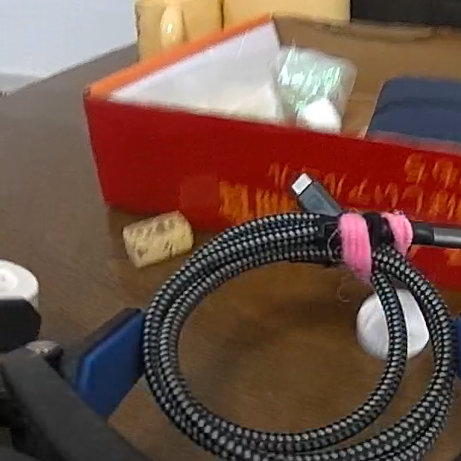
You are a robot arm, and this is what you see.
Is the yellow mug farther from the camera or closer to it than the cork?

farther

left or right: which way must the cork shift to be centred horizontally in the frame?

right

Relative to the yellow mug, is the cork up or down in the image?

down

